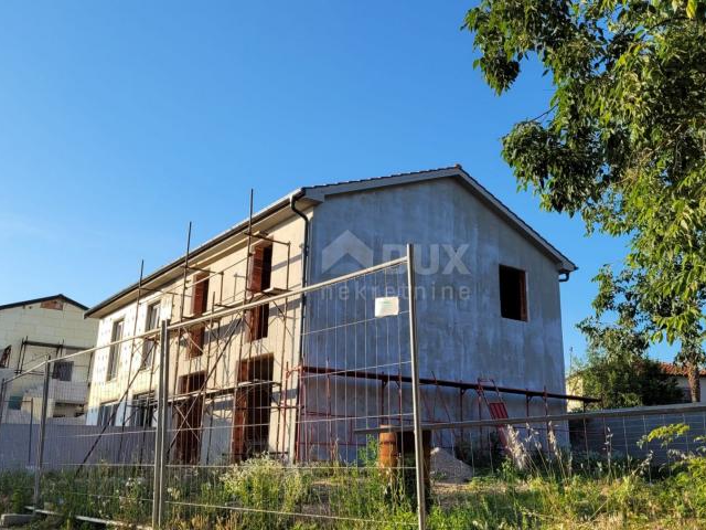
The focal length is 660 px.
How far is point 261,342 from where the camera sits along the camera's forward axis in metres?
14.8

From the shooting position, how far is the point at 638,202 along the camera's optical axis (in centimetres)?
618

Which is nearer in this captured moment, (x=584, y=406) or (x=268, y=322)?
(x=268, y=322)

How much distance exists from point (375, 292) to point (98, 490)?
7721mm

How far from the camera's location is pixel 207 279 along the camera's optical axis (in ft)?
60.6

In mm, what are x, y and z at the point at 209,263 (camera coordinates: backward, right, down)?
(-18273, -3890, -44)

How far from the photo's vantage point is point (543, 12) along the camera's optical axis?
6547 mm

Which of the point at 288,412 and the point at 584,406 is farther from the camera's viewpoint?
the point at 584,406

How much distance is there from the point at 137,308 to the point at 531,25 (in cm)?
1770

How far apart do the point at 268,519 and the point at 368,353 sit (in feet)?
28.3

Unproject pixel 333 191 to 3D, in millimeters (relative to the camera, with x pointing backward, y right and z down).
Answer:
(-14455, -412, -1593)

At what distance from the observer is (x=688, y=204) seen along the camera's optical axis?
19.0 feet

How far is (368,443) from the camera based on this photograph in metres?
6.43

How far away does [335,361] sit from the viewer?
42.8 ft

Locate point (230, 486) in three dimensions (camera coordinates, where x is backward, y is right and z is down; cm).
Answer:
(-616, -112, 203)

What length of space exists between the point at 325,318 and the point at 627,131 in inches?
317

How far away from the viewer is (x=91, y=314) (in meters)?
25.9

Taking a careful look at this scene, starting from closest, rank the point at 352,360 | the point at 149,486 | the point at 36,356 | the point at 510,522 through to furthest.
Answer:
the point at 510,522, the point at 149,486, the point at 352,360, the point at 36,356

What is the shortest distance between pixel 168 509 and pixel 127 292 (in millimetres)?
17118

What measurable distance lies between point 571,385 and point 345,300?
18276mm

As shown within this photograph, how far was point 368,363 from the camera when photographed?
14.1 metres

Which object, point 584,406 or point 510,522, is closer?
point 510,522

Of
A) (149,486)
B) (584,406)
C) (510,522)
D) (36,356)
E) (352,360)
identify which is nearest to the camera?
(510,522)
